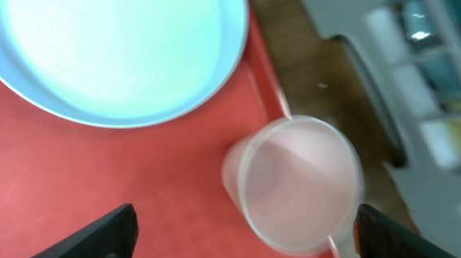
### If we only count the gripper's forward direction, how far is the light blue plate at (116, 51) from the fingertips? Tell me briefly.
13.1 cm in the pointing direction.

### What lateral offset separates the light blue plate from the gripper's fingertips? Tell me briefly.
Estimate: 10.0 cm to the left.

### What vertical jog, in the end effector's frame, puts the fingertips in line with the light blue plate? Answer in a sentence.
Moving 3.6 cm up aligns it.

